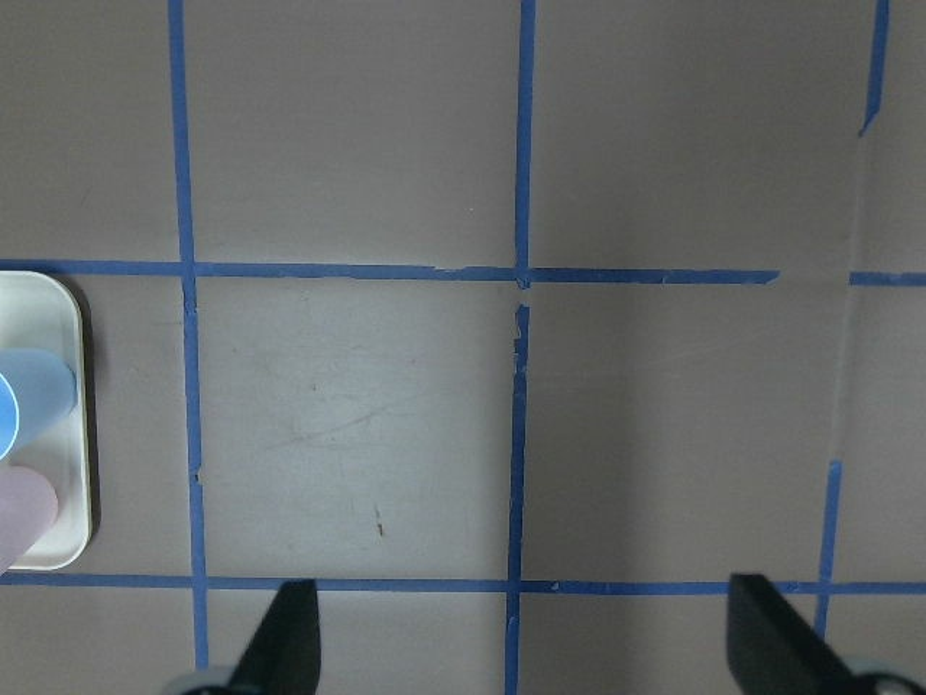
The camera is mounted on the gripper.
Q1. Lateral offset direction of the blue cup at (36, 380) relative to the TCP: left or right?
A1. That's left.

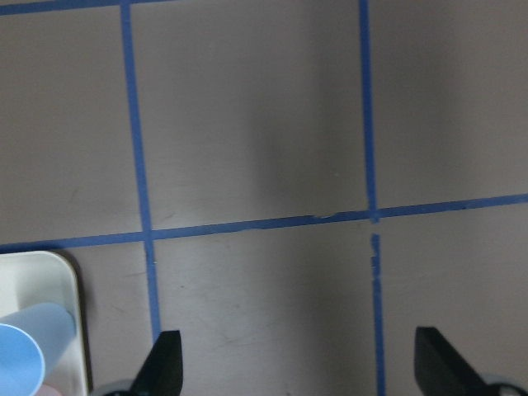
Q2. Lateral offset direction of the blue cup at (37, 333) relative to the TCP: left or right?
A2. That's left.

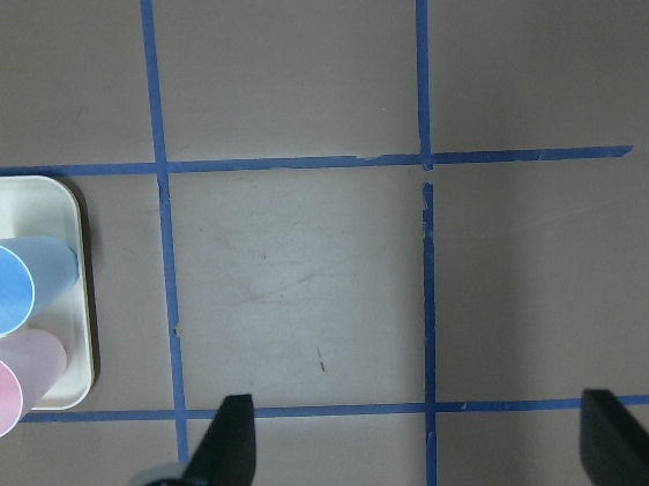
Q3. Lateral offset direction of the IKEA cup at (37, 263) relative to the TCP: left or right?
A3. That's left.

